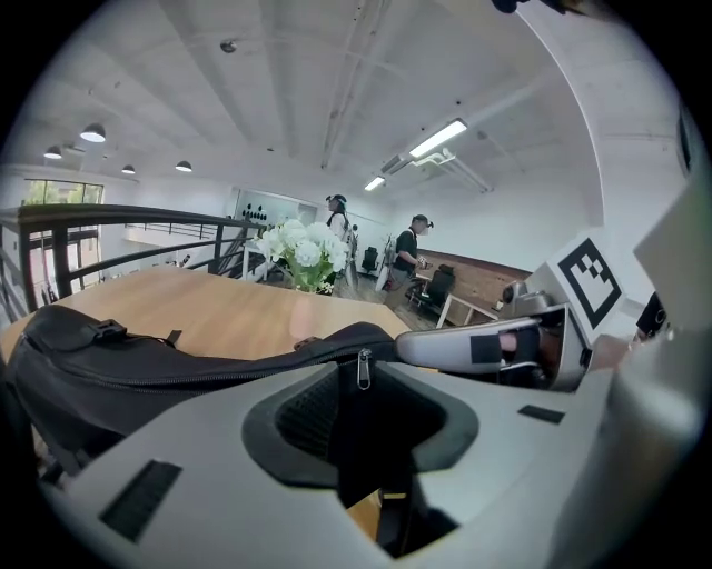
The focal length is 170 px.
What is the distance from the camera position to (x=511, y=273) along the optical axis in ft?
6.782

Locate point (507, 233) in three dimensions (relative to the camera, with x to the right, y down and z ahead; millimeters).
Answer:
(2438, -796, 2120)

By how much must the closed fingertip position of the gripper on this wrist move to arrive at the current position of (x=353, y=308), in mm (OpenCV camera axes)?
(-25, 57, 606)

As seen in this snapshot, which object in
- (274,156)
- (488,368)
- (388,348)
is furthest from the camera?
(274,156)

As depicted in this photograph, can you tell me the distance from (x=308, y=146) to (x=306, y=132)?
0.588m

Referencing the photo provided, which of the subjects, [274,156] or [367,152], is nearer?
[367,152]

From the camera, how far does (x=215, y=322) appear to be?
0.350 m

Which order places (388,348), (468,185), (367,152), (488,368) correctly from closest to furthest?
(488,368) < (388,348) < (468,185) < (367,152)

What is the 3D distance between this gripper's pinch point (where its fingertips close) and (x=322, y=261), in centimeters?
22.7

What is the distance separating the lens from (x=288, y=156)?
425.5cm

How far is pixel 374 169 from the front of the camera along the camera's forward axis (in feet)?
13.877

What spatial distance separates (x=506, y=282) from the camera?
6.973 feet

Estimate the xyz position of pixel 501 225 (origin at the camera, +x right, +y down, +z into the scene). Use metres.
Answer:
(2.419, -0.977, 2.228)

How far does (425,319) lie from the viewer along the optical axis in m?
3.148

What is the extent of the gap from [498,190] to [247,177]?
647.8 cm

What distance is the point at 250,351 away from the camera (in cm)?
30.9

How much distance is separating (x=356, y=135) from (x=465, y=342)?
13.999 ft

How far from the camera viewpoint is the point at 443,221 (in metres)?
3.476

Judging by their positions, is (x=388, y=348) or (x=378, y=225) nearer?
(x=388, y=348)

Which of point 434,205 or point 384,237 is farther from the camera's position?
point 384,237

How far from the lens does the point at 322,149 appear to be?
3.719m

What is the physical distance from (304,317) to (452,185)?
433.3 cm

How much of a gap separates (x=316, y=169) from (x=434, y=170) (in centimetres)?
361.2

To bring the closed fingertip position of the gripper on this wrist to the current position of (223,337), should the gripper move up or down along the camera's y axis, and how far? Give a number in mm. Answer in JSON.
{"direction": "down", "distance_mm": 71}

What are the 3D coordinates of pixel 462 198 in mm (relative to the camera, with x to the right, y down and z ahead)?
(2225, -1798, 2997)

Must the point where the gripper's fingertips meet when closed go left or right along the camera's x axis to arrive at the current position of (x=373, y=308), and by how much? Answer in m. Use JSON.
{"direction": "right", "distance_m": 0.068}

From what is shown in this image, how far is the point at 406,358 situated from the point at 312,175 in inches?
237.67
